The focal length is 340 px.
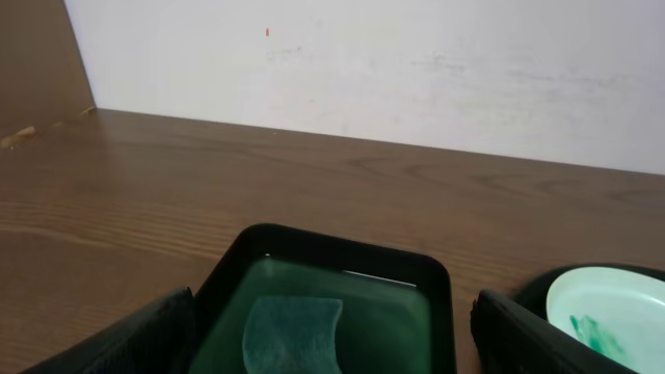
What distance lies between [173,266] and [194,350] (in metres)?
0.101

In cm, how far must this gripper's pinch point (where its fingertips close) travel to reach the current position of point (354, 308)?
21.1

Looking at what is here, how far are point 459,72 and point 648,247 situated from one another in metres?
0.333

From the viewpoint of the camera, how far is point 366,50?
0.523 m

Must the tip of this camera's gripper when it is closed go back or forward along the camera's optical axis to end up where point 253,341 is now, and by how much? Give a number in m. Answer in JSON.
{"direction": "forward", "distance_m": 0.140}

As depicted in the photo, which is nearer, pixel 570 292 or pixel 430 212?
pixel 570 292

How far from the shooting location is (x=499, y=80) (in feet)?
1.707

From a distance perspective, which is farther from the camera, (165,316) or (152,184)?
(152,184)

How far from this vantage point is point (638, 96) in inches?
20.03

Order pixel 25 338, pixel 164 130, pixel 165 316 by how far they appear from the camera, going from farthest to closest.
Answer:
pixel 164 130 > pixel 25 338 > pixel 165 316

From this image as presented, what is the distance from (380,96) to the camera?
55.6cm

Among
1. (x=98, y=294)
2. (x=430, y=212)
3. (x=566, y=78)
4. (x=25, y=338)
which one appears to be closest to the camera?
(x=25, y=338)

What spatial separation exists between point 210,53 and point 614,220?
65.3 centimetres

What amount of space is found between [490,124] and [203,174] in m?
0.458

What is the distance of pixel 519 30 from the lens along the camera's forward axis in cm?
48.2

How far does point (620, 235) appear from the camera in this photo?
0.415 meters

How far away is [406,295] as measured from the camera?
1.010 ft

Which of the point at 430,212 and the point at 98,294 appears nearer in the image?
the point at 98,294

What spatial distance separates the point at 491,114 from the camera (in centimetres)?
54.8

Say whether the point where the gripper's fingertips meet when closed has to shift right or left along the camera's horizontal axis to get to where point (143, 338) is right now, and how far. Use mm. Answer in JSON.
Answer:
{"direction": "left", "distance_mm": 40}

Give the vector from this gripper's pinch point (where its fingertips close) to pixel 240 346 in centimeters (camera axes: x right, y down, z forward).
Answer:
(-6.7, 7.8, 14.1)

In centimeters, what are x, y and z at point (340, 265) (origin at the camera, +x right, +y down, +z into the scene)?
(0.3, 7.4, 32.5)

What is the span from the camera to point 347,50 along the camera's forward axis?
0.528 m

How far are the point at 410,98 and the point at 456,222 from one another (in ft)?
0.775

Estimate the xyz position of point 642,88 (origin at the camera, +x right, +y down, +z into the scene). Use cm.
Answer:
(46.0, -15.0, 50.3)

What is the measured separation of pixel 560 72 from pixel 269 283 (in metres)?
0.515

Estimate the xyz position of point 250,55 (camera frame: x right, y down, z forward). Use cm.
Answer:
(-14.3, -22.0, 55.8)
